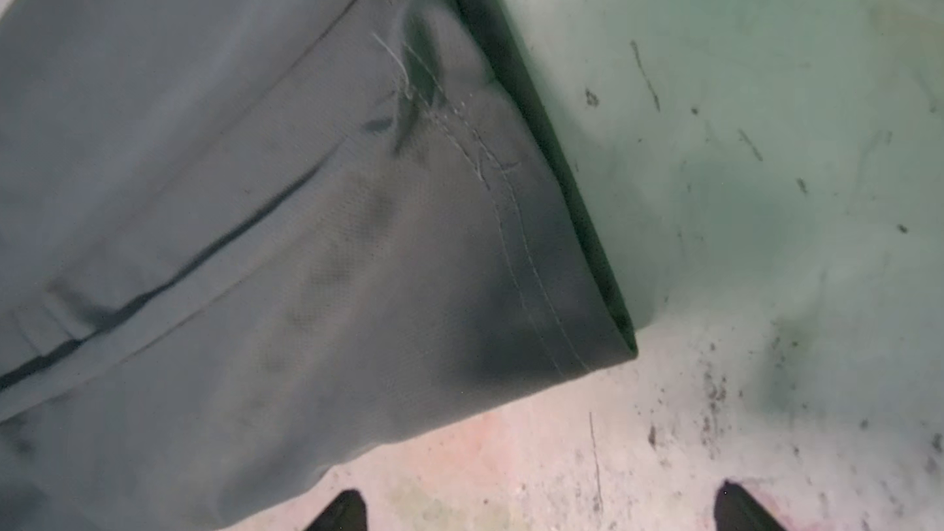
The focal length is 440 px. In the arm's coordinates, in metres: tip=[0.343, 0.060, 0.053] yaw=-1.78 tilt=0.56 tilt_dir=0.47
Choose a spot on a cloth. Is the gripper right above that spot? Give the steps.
Cloth: at (245, 254)
Spot straight below the gripper: (576, 433)
Offset right in the picture ≈ -0.118 m
Offset up in the picture ≈ 0.049 m
Picture right, in the arm's axes = (cos(yaw), sin(yaw)) = (cos(-1.78), sin(-1.78)) = (-0.208, -0.978)
Picture up, in the arm's axes = (-sin(yaw), cos(yaw)) = (0.978, -0.208)
Move = offset right × picture right + offset up × picture up = -0.118 × (-0.208, -0.978) + 0.049 × (0.978, -0.208) = (0.072, 0.105) m
Target = tip + move = (0.343, 0.060) + (0.072, 0.105) = (0.415, 0.165) m
Length of the move = √(0.072² + 0.105²) = 0.127 m
Lined up (within 0.02 m)? 0.127 ≥ 0.02, so no
